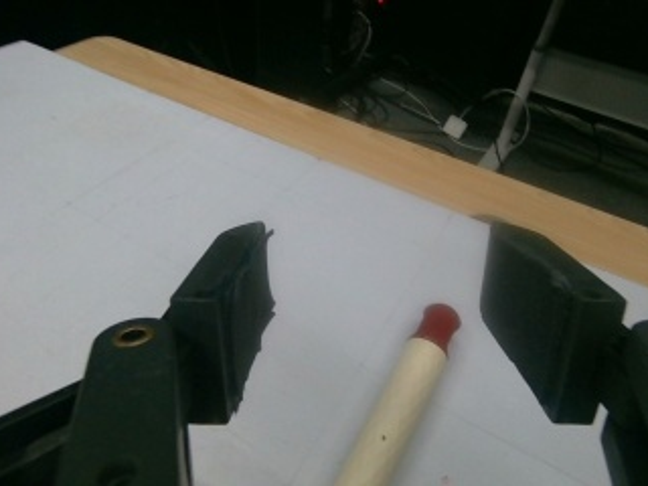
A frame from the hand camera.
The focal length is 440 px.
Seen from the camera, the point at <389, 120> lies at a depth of 66.8 in.
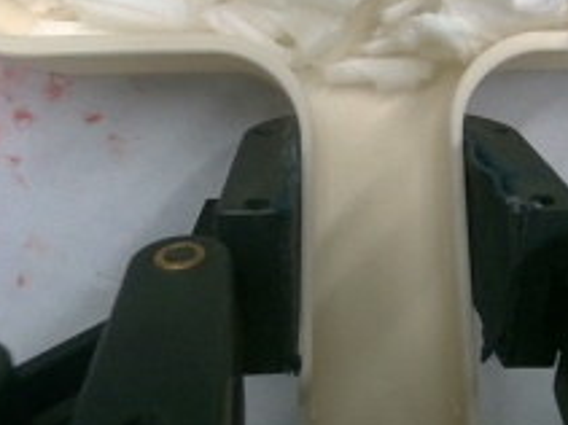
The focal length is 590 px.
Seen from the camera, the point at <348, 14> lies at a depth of 3.9 in.
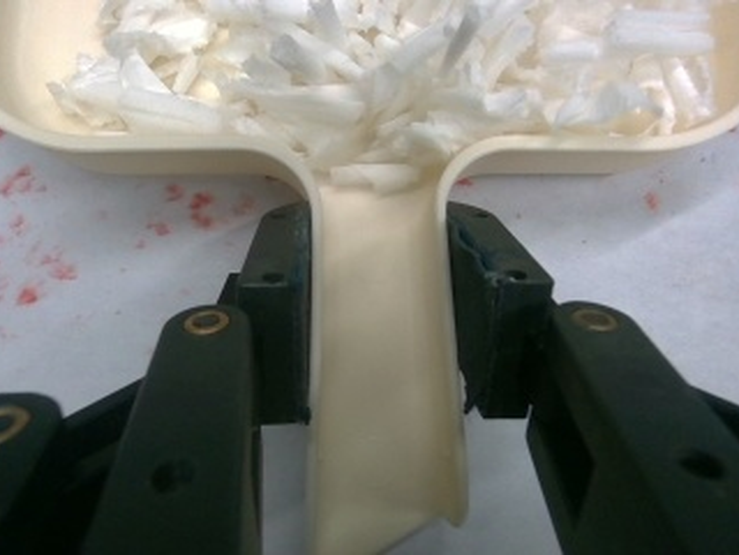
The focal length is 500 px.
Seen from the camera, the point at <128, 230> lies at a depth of 4.4 in.
